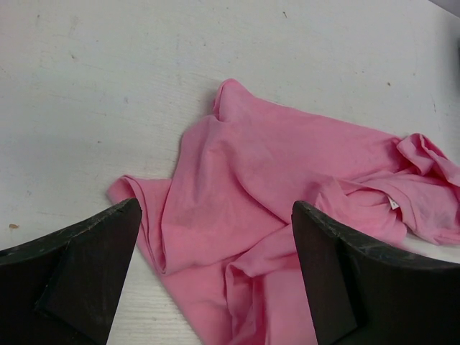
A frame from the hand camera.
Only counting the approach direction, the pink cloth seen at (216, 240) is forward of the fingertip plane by 5.2 cm.
